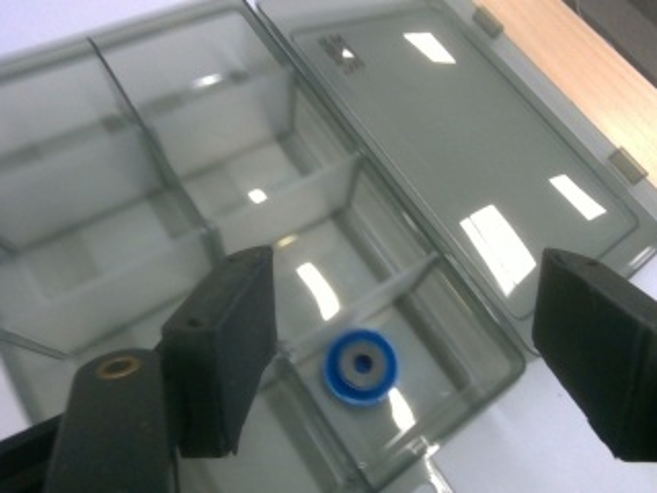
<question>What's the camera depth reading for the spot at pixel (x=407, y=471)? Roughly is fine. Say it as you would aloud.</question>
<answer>Fifteen centimetres.</answer>
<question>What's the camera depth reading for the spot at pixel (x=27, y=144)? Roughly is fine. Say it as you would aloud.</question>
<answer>Twenty centimetres.</answer>
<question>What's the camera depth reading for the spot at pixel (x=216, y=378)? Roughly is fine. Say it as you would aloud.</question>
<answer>Seven centimetres.</answer>
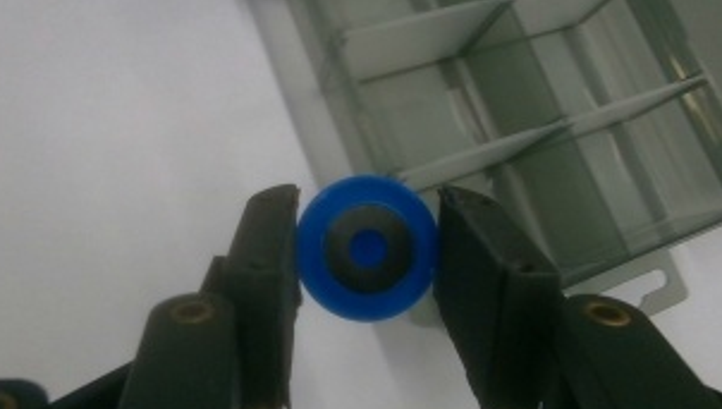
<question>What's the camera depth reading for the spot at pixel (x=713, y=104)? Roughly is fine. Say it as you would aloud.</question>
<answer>Twenty centimetres.</answer>
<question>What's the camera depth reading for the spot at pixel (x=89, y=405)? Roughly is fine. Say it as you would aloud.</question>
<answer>Six centimetres.</answer>
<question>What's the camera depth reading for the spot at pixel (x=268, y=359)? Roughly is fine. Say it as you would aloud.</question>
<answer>Seven centimetres.</answer>
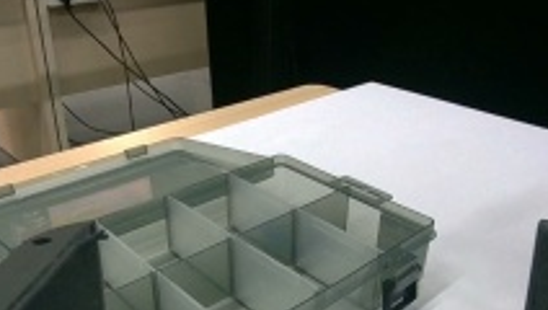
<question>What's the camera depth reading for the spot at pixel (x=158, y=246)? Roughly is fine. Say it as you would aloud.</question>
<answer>Thirty-five centimetres.</answer>
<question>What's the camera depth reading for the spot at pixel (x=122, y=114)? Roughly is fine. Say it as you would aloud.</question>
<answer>Two hundred eight centimetres.</answer>
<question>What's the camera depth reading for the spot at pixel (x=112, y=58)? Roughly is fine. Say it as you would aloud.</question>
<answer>One hundred forty-three centimetres.</answer>
